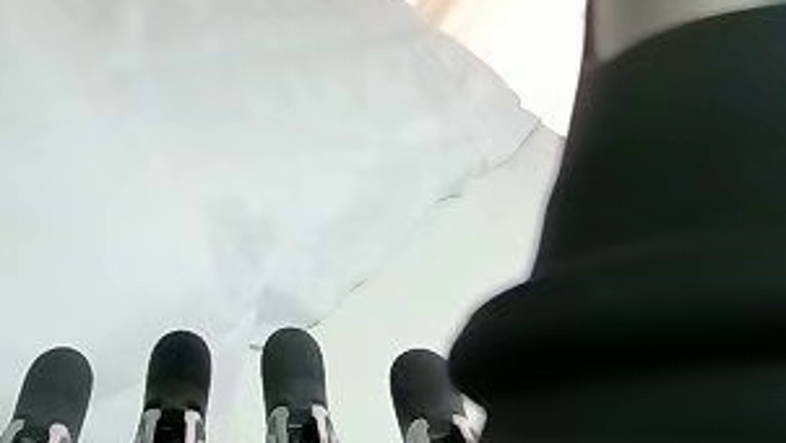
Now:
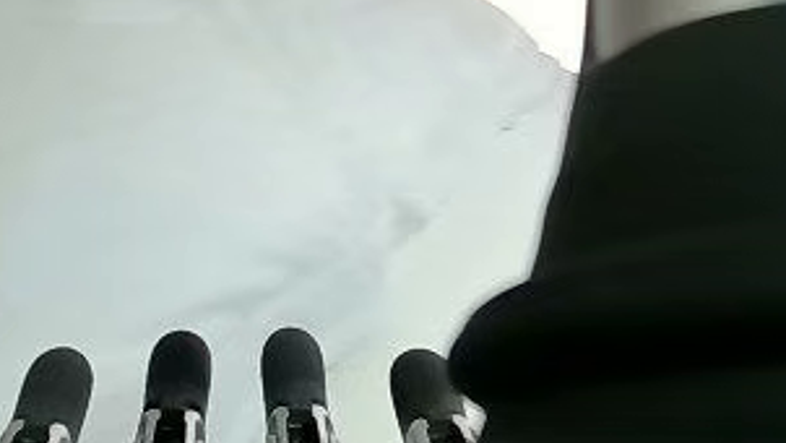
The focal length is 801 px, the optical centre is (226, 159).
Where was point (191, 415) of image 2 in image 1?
on the gripper
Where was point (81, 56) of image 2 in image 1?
out of view
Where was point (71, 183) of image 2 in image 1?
out of view
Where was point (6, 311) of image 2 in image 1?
out of view
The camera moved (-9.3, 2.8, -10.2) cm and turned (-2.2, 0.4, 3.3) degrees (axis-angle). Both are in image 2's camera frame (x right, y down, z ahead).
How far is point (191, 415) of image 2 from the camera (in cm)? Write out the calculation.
In image 1: it moves with the camera, so can't triangulate
Depth ≈ 10.7 cm
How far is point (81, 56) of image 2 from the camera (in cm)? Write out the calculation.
In image 1: out of view, so can't triangulate
Depth ≈ 45.5 cm
